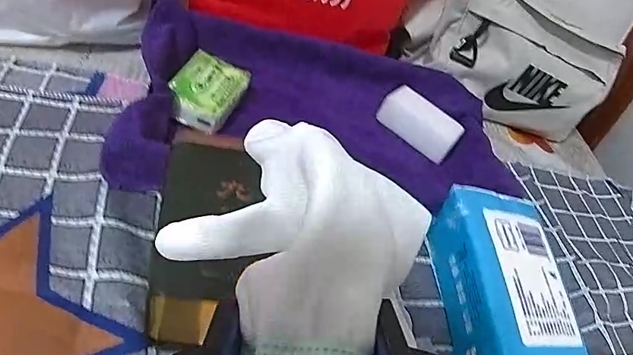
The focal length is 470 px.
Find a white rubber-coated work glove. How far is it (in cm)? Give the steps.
Location: (342, 230)
Endpoints: (240, 318), (372, 170)
Apparent span = √((372 − 240)² + (318 − 170)²) = 198 px
Physical span ≈ 5.1 cm
Distance = focal length × physical span / apparent span = 470 × 5.1 / 198 = 12.1 cm
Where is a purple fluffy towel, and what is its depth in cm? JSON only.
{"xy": [304, 80], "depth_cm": 47.7}
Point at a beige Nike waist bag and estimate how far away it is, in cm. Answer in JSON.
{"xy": [536, 70], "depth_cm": 51.5}
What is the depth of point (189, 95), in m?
0.36
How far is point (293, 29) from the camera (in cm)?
47.5
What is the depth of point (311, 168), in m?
0.12
